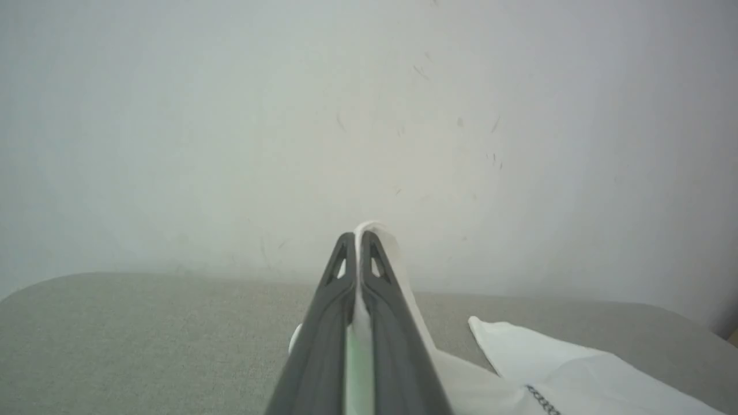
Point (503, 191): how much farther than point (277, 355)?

0.260 m.

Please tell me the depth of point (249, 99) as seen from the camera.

0.442 m.

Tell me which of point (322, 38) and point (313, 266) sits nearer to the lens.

Point (322, 38).

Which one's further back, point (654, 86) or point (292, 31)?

Point (654, 86).

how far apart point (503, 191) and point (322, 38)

0.411 m.

